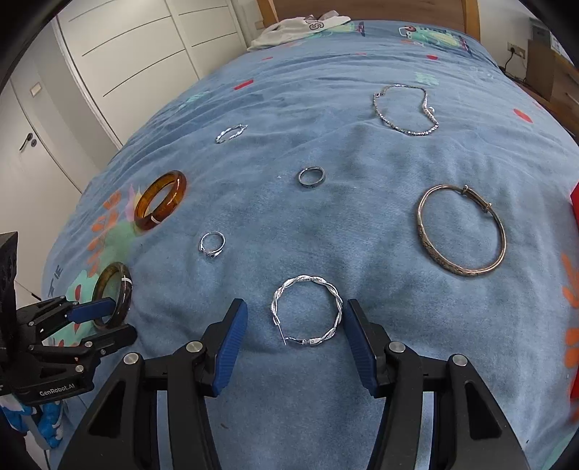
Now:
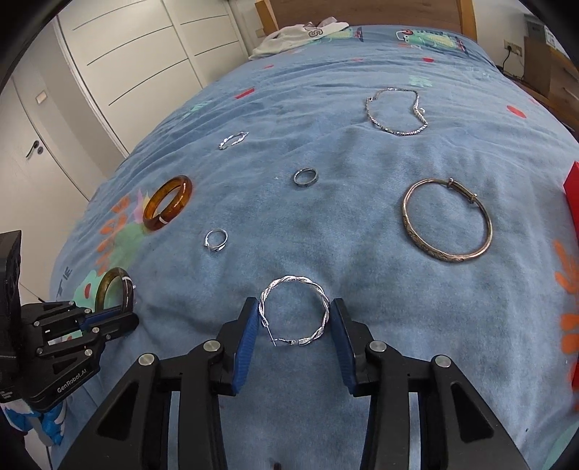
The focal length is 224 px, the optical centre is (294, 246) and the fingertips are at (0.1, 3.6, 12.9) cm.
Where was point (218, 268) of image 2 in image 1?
[215, 275]
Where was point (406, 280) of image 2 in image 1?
[420, 298]
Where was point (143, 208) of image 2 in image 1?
[134, 204]
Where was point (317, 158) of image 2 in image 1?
[324, 157]
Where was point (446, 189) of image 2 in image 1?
[460, 196]
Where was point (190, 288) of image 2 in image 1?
[185, 296]
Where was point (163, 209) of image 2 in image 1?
[156, 207]
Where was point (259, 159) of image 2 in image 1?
[260, 155]
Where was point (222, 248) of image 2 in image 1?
[219, 253]
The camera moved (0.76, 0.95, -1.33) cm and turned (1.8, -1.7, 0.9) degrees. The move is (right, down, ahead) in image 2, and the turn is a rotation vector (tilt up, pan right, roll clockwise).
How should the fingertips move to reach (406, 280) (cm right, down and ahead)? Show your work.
In image 1: (420, 298)
Lens distortion: too large to triangulate
Depth ≈ 11.2 cm
Right of the camera ≈ 6.2 cm
Down from the camera ≈ 1.9 cm
Offset = (right, down, depth) − fingertips = (6.2, 1.9, 11.2) − (0.1, 3.6, 12.9) = (6.1, -1.7, -1.7) cm
If I closed now, would that point be between the fingertips? no
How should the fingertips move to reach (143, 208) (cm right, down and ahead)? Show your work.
In image 1: (134, 204)
Lens distortion: too large to triangulate
Depth ≈ 24.6 cm
Right of the camera ≈ -20.3 cm
Down from the camera ≈ -5.2 cm
Offset = (right, down, depth) − fingertips = (-20.3, -5.2, 24.6) − (0.1, 3.6, 12.9) = (-20.4, -8.8, 11.7) cm
If I closed now, would that point be between the fingertips? no
